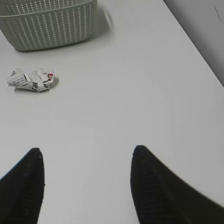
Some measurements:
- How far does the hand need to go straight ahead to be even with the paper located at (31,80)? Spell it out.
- thirteen inches
